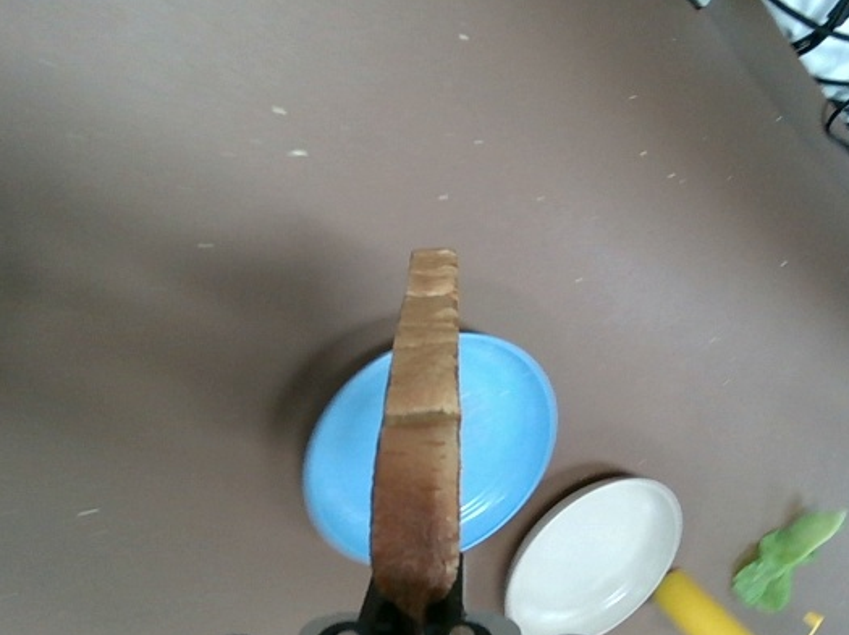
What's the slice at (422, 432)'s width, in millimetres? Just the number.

17

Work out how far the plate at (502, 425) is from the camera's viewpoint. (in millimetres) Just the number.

503

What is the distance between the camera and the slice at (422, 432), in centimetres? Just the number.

13.2

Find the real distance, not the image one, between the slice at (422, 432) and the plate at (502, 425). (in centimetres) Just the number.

37.6

